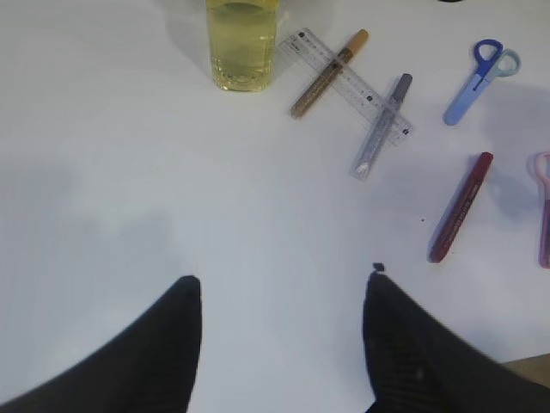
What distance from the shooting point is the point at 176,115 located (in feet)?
1.396

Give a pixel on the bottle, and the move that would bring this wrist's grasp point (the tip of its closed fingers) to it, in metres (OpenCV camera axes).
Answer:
(241, 44), offset (-0.032, -0.160, 0.246)

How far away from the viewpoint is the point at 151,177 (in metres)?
0.405

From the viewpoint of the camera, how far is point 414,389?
8.2 centimetres

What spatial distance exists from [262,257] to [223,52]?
0.189m

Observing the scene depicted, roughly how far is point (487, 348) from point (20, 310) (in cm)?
41.1

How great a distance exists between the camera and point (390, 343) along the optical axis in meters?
0.096

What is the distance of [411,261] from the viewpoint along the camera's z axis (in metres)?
0.402

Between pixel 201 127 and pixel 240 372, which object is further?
pixel 201 127

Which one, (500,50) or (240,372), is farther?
(500,50)

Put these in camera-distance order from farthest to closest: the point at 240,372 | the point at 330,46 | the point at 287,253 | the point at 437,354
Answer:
the point at 330,46 > the point at 287,253 > the point at 240,372 > the point at 437,354

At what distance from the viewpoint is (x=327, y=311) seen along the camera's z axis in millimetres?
382

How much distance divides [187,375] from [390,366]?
4.9 centimetres

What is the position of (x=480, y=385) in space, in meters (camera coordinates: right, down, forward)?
(0.033, 0.031, 0.069)

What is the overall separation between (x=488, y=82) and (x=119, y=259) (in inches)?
16.59

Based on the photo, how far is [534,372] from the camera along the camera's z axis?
391 millimetres

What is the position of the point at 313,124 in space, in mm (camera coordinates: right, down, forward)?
(39, -70, 435)

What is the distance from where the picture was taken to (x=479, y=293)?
39.9 cm
